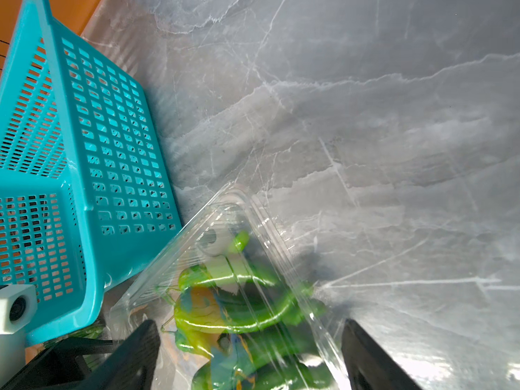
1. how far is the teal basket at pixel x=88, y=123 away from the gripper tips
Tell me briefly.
19.3 centimeters from the fingertips.
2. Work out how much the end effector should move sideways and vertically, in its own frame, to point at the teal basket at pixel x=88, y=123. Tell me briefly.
You'd move 13.0 centimeters to the left and 5.3 centimeters up.
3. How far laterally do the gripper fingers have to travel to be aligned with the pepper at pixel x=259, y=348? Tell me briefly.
It comes to 0.7 centimeters to the right.
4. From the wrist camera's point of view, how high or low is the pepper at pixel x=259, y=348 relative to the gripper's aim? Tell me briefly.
You need 7.9 centimeters down.
